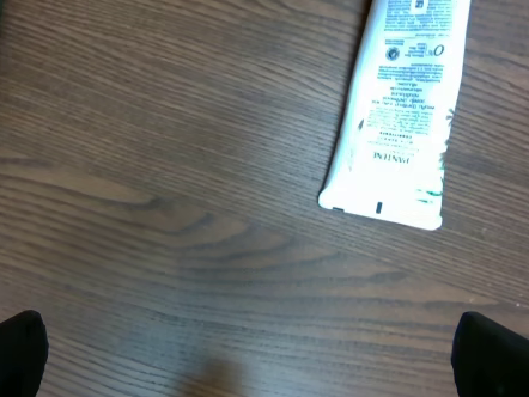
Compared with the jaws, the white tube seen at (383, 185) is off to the right.
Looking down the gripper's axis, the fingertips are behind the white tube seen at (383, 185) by 14.8 cm.
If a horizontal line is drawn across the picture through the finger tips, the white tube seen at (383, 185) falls above it.
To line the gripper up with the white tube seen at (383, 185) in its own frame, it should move 8.7 cm right and 2.7 cm down.
